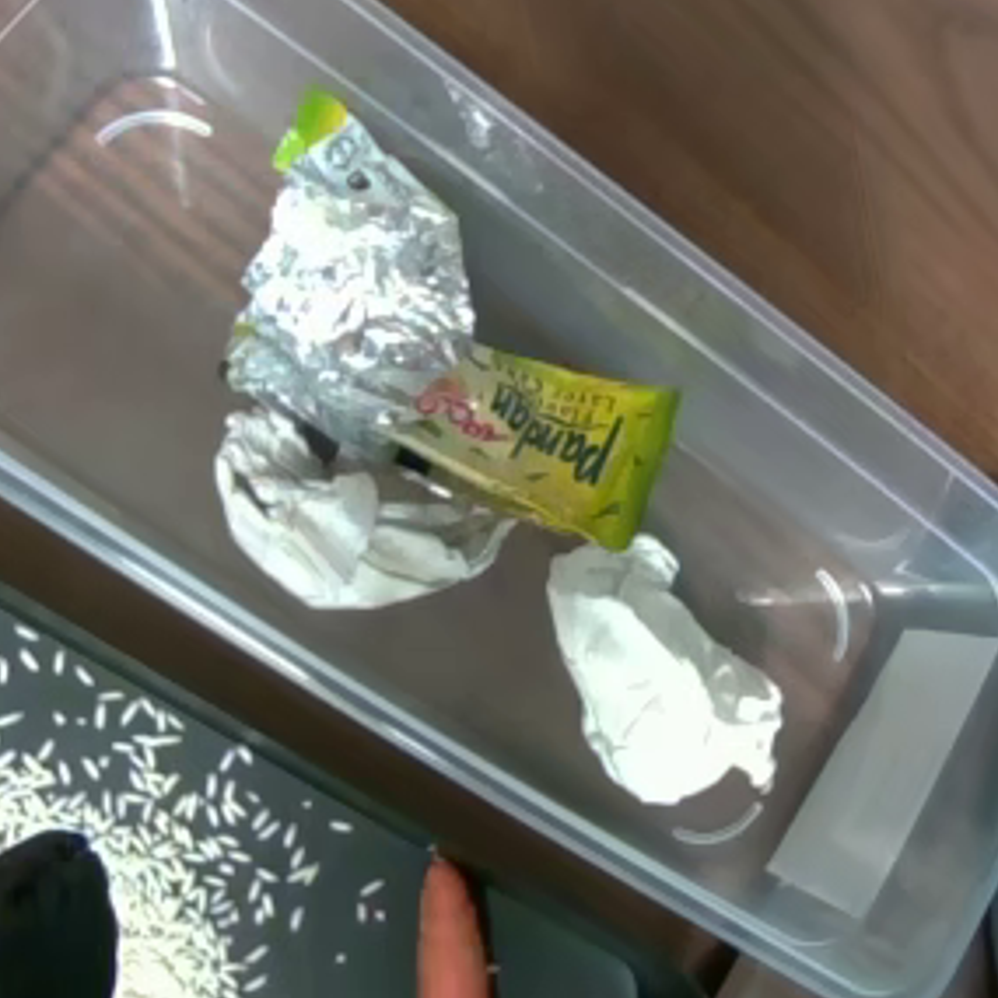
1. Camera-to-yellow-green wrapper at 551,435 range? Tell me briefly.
The depth of the yellow-green wrapper at 551,435 is 0.322 metres.
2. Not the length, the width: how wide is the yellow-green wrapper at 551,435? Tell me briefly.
The width of the yellow-green wrapper at 551,435 is 0.069 metres.
